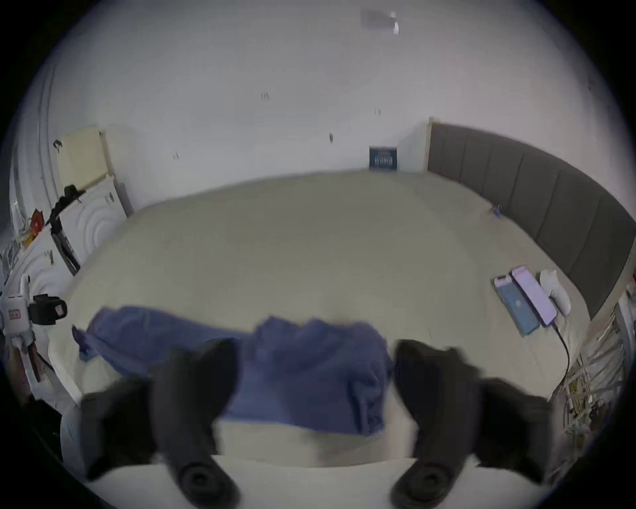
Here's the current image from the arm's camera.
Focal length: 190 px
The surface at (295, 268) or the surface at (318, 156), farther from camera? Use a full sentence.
From the camera's viewpoint, the farther of the surface at (295, 268) and the surface at (318, 156) is the surface at (318, 156).
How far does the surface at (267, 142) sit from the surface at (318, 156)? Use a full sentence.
A string stretched from the surface at (318, 156) to the surface at (267, 142) would measure 299 mm.
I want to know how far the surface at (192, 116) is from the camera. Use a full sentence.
The distance from the camera to the surface at (192, 116) comes out to 730 mm.
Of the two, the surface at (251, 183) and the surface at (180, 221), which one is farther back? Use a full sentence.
Depth comparison of the surface at (251, 183) and the surface at (180, 221): the farther is the surface at (251, 183).
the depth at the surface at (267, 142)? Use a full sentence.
In this image, the depth of the surface at (267, 142) is roughly 897 mm.
